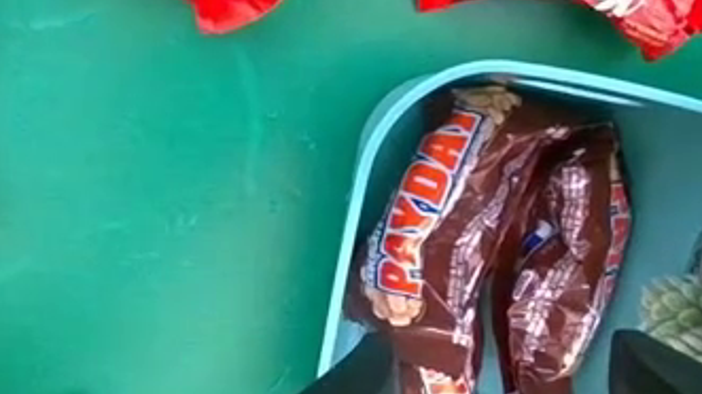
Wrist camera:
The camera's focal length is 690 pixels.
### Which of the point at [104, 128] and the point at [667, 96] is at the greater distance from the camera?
The farther one is the point at [104, 128].

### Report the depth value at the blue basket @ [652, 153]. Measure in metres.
Depth: 0.195 m.

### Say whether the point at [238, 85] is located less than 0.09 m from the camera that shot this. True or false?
false

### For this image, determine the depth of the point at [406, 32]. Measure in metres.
It's about 0.197 m away.

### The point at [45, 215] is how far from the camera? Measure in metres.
Looks like 0.199 m.

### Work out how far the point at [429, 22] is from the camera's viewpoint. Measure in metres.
The point at [429, 22] sits about 0.196 m away.

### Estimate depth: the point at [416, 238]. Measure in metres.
Around 0.187 m.

